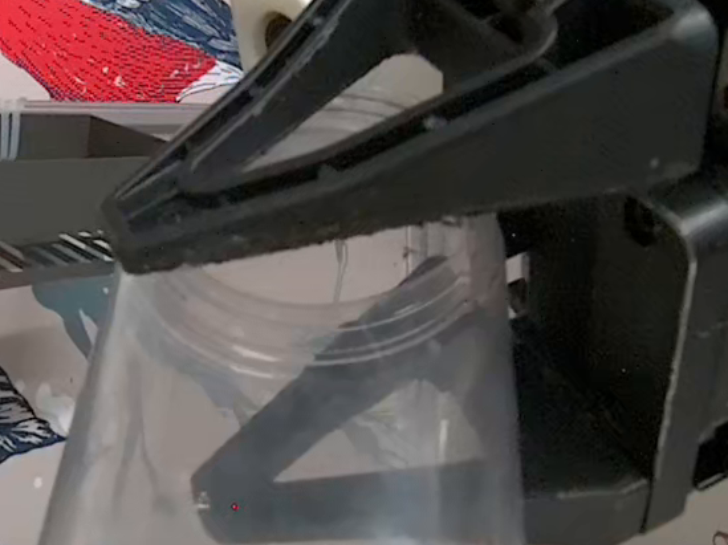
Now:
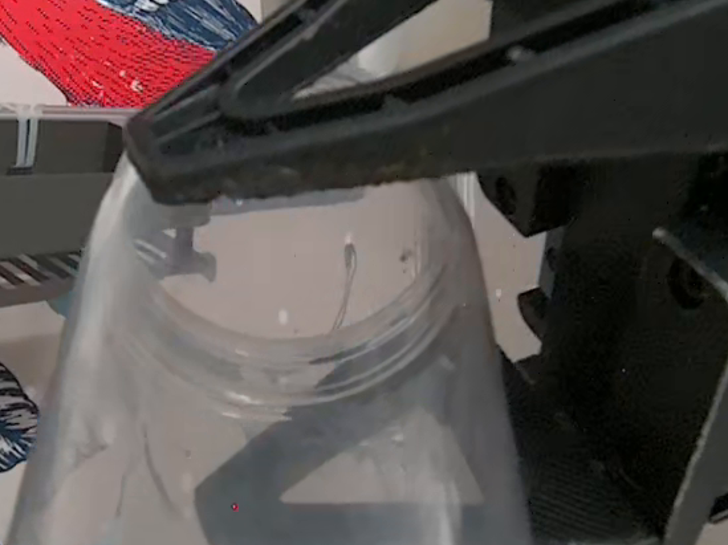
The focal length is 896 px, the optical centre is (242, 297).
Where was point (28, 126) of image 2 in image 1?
[10, 121]
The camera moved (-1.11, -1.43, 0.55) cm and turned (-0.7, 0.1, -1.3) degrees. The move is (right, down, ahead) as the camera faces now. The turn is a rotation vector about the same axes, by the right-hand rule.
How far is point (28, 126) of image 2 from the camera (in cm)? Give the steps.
In image 1: (10, 121)
Lens distortion: small, but non-square pixels can throw off triangulation
Estimated depth ≈ 53.7 cm
